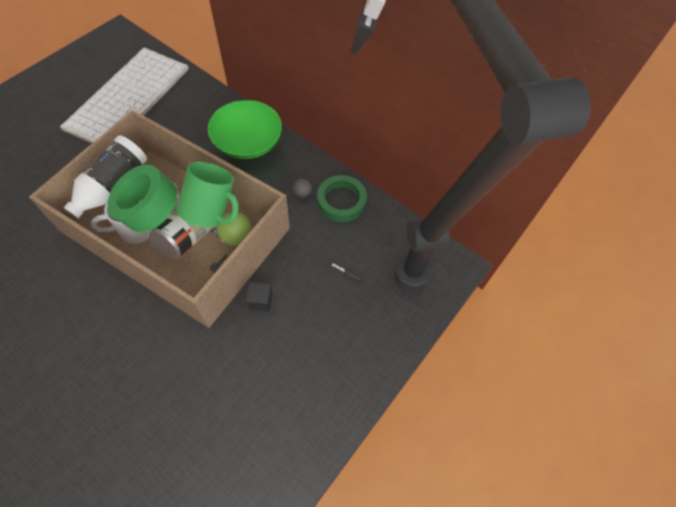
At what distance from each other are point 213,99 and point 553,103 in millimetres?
948

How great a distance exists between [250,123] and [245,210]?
0.788 ft

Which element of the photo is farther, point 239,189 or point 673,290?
point 673,290

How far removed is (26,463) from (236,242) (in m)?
0.496

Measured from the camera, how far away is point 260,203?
0.998 metres

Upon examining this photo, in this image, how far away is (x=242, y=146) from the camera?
112.2 centimetres

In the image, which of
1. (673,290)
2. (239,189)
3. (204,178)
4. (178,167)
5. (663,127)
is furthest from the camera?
(663,127)

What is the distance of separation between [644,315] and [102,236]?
1677 millimetres

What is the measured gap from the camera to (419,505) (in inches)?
53.33

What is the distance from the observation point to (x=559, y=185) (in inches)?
74.76

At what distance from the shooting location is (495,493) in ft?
4.508

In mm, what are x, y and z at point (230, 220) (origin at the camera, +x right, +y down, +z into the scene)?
(-190, -58, 871)

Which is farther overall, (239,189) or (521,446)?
(521,446)

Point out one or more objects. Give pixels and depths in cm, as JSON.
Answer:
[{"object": "bowl", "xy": [244, 129], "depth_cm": 114.6}, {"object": "can", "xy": [175, 236], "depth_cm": 89.5}, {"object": "block", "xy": [259, 297], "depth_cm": 91.0}]

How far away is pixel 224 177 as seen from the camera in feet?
2.978

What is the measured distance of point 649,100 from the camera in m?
2.143

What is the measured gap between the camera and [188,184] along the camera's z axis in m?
0.850

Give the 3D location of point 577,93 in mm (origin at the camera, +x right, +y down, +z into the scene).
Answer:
(209, -140, 420)
